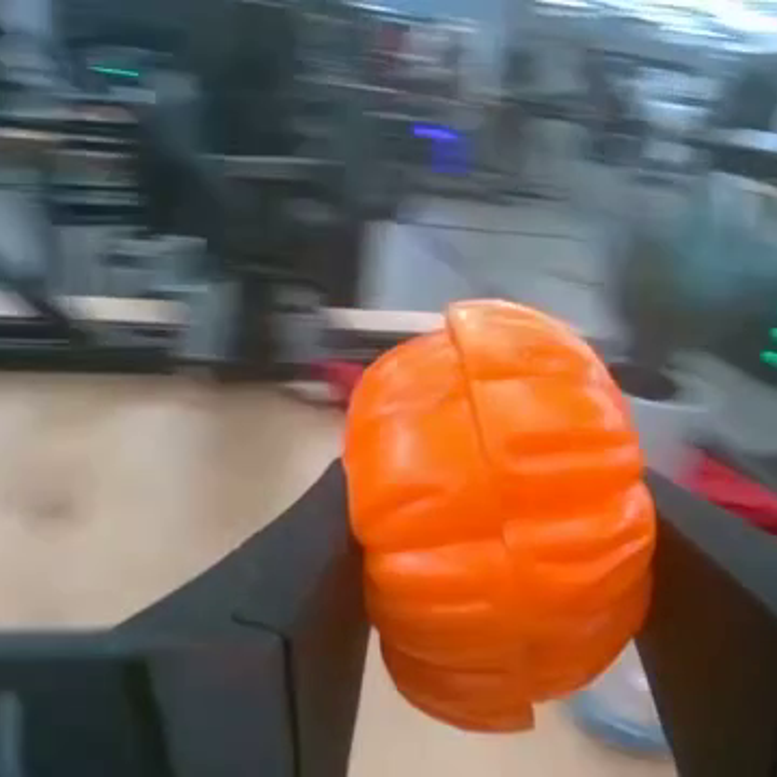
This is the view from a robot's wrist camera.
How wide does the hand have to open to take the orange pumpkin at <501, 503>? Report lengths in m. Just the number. 0.034
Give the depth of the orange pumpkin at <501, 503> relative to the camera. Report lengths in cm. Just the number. 7.8
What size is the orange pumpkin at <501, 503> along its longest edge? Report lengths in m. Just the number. 0.051
